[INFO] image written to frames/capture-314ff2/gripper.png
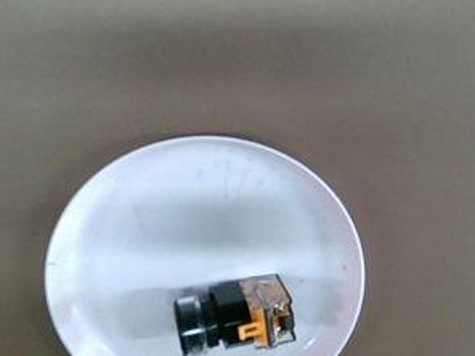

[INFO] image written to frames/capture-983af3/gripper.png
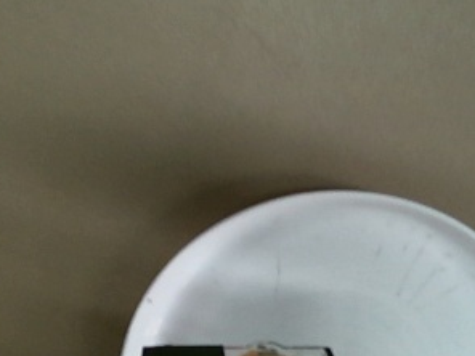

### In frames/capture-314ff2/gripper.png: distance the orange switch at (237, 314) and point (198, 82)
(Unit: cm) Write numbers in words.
Thirteen centimetres.

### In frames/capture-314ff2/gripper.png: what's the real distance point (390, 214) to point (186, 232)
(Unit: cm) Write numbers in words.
Twelve centimetres.

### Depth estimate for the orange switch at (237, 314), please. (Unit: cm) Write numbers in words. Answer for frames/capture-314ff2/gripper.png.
Thirty-five centimetres.

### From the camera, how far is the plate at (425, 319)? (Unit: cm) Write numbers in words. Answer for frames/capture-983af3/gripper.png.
Twenty-seven centimetres.

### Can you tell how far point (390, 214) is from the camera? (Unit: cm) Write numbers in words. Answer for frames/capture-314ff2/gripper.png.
Thirty-seven centimetres.

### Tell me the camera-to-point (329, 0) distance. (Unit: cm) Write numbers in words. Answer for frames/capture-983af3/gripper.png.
Twenty-five centimetres.

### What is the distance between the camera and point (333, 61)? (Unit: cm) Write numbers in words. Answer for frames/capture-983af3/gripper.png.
Twenty-five centimetres.

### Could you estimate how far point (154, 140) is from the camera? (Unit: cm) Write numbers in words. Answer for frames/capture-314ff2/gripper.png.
Thirty-five centimetres.

